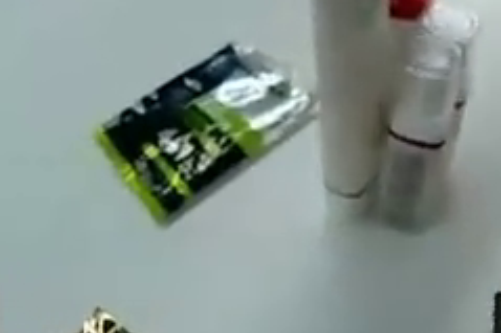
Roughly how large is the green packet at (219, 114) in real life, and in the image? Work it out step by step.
True size ≈ 15.6 cm
Opposite edges: (125, 181), (284, 69)
Apparent size = √((284 - 125)² + (181 - 69)²) = 194 px
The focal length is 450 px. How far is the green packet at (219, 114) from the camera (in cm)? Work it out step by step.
Depth = focal length · true size / apparent size = 450 · 15.6 / 194 = 36.2 cm
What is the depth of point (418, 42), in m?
0.181
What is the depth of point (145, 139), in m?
0.335
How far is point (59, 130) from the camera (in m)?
0.365
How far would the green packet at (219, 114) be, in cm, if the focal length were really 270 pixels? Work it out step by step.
Depth = focal length · true size / apparent size = 270 · 15.6 / 194 = 21.7 cm
